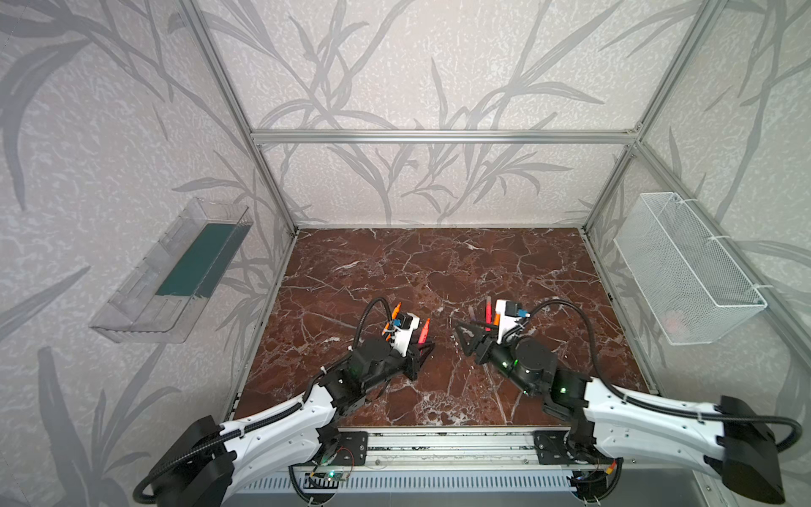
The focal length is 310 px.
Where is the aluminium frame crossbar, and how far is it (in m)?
(400, 137), 0.975 m
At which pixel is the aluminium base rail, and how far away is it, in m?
(551, 451), 0.745 m
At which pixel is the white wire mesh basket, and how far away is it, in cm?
(693, 287), 64.2 cm
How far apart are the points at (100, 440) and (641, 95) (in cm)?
146.5
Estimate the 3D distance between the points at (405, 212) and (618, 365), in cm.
86.6
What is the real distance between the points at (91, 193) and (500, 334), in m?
0.780
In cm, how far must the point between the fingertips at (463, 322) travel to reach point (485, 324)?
5.1
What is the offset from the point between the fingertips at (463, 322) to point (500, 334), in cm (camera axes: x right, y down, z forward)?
6.6, 0.6, -8.5
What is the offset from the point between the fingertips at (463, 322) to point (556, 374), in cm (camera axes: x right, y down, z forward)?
16.6, 7.2, -12.7
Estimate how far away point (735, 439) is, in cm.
42.3
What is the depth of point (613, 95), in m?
0.893
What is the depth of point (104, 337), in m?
0.549
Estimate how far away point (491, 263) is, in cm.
113.0
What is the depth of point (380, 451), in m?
0.762
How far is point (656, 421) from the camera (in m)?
0.478
